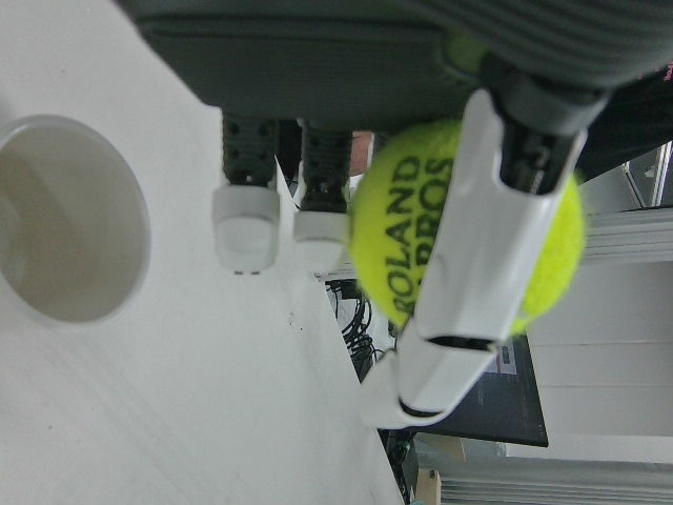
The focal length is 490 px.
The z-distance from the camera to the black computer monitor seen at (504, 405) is 102.0cm.
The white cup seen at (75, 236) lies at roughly 26.9cm from the camera.
